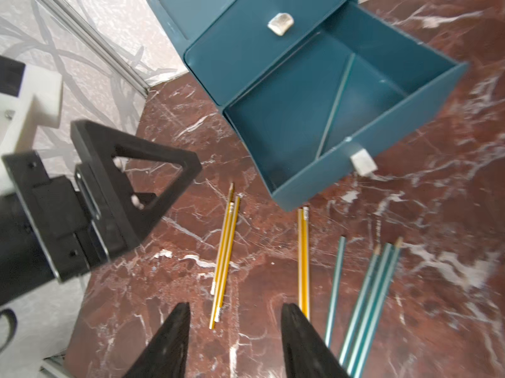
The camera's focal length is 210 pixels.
Centering the tool tip on the thin teal pencil at [334, 295] calls for a sideways translation of 12 cm to the right.
The remaining forward travel before the fingers are even with the thin teal pencil at [334, 295] is 12 cm.
